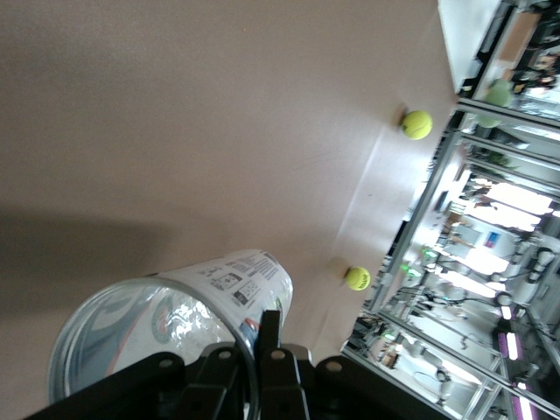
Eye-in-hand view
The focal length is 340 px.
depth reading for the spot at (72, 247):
0.245 m
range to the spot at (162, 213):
0.305 m
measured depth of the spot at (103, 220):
0.257 m
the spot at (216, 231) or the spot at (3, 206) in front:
the spot at (3, 206)
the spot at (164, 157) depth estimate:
0.280 m
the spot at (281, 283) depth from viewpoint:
0.210 m
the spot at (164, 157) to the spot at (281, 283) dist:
0.150 m
